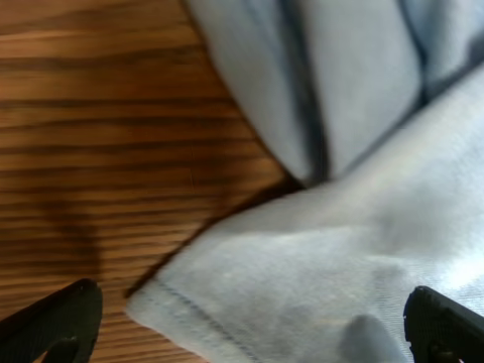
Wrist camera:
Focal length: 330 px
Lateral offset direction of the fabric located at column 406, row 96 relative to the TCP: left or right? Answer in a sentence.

I'm going with right.

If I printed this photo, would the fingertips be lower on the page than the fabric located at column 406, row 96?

Yes.

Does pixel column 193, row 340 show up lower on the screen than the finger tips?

Yes.

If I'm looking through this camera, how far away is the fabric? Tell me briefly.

Roughly 0.093 metres.

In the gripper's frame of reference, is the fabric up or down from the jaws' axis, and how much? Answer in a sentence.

Offset is 0.053 metres up.

